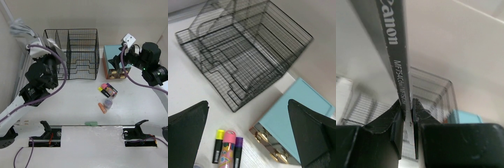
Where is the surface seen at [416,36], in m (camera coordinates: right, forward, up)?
(-0.015, 0.582, 0.201)

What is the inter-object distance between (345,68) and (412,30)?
431 millimetres

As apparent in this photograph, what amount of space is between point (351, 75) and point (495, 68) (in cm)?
75.1

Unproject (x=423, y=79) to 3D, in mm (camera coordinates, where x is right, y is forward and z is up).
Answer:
(17, 725, 25)

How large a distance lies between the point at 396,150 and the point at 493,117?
0.98m

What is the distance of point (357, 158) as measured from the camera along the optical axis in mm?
32

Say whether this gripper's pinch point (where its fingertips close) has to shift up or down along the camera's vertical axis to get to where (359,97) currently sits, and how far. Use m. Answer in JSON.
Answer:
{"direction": "down", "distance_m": 0.054}

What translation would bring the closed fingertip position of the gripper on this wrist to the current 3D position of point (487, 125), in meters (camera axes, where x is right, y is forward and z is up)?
(0.030, -0.114, 0.008)

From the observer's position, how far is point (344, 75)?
765 millimetres

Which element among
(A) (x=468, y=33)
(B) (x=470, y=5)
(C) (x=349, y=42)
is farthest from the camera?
(C) (x=349, y=42)

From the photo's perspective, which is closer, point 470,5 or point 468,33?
point 470,5

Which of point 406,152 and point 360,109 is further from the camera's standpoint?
point 360,109

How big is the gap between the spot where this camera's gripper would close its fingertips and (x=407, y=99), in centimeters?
4.1

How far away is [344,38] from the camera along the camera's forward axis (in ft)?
2.01

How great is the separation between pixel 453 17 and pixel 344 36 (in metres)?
0.48

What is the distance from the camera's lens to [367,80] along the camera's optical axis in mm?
769

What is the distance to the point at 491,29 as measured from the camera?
53.8 cm

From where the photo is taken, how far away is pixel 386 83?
30.77 inches

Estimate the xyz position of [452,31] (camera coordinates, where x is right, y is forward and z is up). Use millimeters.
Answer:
(129, 555, 210)

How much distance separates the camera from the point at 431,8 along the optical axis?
507 mm

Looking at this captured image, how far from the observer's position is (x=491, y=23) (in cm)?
52.4

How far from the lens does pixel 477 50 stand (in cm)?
60.0

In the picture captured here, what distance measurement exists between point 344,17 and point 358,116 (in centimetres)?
43.7

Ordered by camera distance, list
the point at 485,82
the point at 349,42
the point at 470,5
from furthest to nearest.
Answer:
the point at 485,82 → the point at 349,42 → the point at 470,5

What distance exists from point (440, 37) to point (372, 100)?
18.25 inches

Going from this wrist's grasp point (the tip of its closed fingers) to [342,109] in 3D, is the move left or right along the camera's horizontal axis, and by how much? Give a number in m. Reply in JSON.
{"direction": "left", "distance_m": 0.353}

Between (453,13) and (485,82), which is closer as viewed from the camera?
(453,13)
